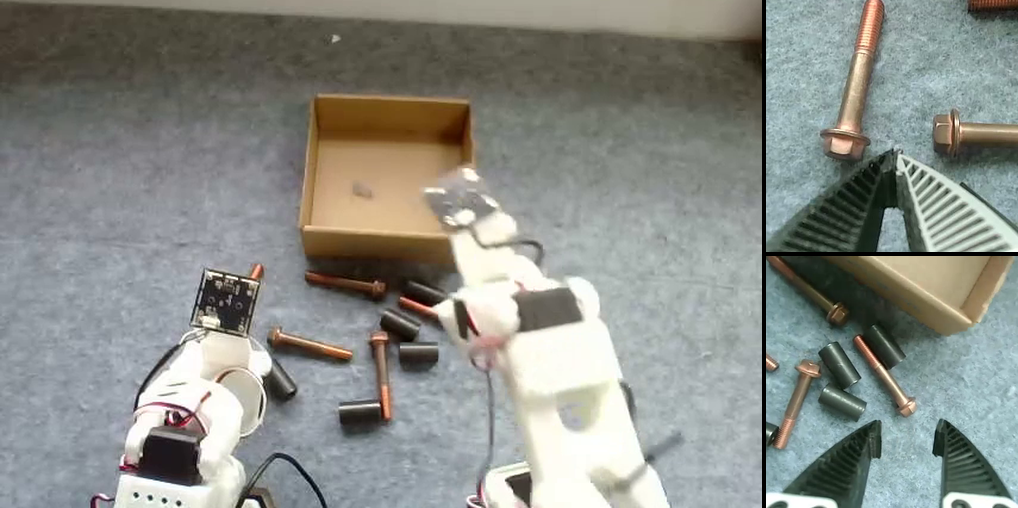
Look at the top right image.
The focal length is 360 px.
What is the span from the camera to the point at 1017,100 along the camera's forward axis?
6.02 inches

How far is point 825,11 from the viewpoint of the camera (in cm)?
17.2

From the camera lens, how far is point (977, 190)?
0.486 ft

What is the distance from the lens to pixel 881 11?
163 millimetres

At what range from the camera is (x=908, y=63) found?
0.162 metres

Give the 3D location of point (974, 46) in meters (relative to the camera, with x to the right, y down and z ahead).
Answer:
(0.038, -0.036, 0.160)

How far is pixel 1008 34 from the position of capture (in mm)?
160

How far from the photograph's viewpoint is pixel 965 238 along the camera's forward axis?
8.4 cm

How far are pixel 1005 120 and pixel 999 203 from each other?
35 millimetres

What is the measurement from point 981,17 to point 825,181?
0.102 meters

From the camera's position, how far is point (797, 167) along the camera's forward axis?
0.517 ft

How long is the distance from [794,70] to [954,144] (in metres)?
0.081

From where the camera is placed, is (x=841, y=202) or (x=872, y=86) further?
(x=872, y=86)

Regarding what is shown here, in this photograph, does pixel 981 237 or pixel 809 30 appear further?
pixel 809 30

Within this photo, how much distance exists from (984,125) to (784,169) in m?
0.087

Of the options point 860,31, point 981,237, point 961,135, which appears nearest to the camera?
point 981,237

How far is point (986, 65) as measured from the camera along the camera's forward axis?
0.158 metres

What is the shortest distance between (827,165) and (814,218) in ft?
0.210

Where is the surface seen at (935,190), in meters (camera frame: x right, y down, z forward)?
(0.013, 0.019, 0.104)

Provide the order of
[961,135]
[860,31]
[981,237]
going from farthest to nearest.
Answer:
1. [860,31]
2. [961,135]
3. [981,237]

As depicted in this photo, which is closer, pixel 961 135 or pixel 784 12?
pixel 961 135

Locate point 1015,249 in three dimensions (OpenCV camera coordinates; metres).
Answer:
(0.027, 0.027, 0.078)
